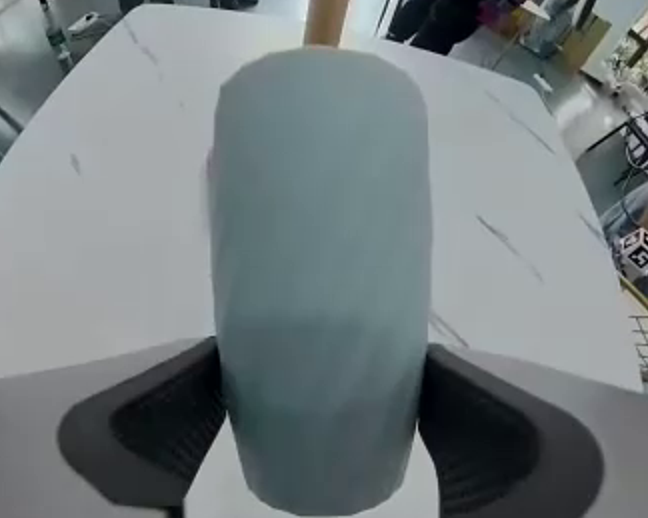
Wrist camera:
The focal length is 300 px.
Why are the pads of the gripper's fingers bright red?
They are not red; they are black.
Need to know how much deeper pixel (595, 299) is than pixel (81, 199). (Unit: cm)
about 6.0 cm
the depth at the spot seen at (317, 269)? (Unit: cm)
about 6.4 cm
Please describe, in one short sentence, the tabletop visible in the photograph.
The tabletop is white with grey, marble-like veins.
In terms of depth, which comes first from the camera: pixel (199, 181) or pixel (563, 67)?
pixel (199, 181)
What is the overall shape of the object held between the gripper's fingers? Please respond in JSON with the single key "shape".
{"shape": "elongated with rounded ends"}
